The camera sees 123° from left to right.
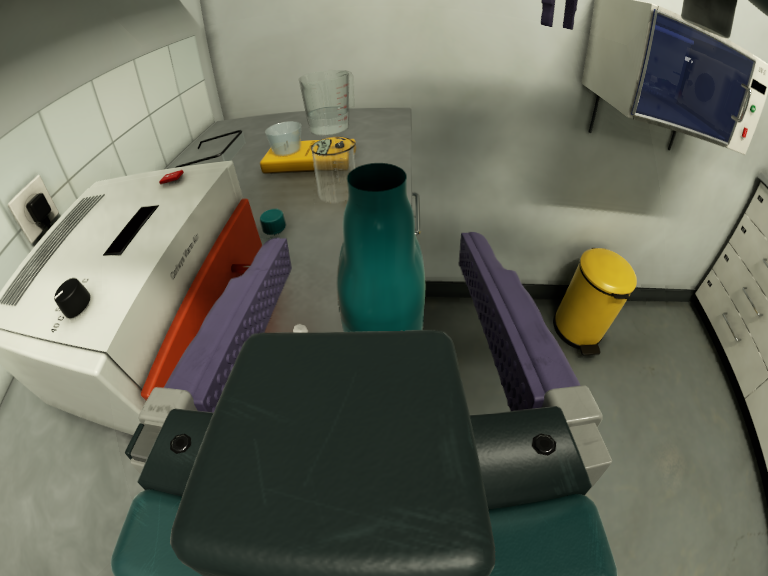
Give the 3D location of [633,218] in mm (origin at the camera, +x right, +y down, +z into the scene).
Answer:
(1016, -283, 1200)

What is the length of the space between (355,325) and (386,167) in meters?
0.10

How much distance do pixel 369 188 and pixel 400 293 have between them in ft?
0.23

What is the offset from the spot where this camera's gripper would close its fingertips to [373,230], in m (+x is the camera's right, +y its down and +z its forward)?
(-0.001, -0.015, 0.033)

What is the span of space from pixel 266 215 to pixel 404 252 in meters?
0.40

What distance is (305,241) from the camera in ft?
1.74

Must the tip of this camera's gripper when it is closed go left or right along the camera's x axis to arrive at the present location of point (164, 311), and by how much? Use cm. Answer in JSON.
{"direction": "left", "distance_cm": 19.1}

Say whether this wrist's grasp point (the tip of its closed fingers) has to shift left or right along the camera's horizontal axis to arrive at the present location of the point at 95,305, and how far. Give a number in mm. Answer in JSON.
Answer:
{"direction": "left", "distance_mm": 238}

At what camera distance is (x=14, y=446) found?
0.887 ft

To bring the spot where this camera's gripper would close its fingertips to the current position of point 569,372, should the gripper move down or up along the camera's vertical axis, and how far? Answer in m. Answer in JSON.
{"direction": "down", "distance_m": 0.040}

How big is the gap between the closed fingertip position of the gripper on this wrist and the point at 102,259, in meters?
0.29

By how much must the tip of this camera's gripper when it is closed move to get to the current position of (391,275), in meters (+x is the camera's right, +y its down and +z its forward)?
(0.009, 0.010, 0.041)

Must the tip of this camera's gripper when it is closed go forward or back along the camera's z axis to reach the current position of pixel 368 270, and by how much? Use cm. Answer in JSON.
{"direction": "forward", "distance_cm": 4.0}

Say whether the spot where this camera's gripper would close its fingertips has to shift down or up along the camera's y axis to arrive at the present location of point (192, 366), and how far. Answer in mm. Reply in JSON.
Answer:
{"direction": "down", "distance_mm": 40}

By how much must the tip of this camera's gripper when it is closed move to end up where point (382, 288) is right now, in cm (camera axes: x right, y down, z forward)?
(0.4, 1.8, 4.2)

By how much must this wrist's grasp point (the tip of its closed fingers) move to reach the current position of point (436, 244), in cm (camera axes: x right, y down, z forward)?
(21.1, -15.3, 122.4)

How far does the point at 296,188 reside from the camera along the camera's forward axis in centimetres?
64.0

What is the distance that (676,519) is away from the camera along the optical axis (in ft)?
2.64

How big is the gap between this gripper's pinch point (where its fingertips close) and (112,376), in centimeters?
21.7

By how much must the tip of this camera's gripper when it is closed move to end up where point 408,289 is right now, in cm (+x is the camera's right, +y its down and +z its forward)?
(2.0, 1.9, 4.8)
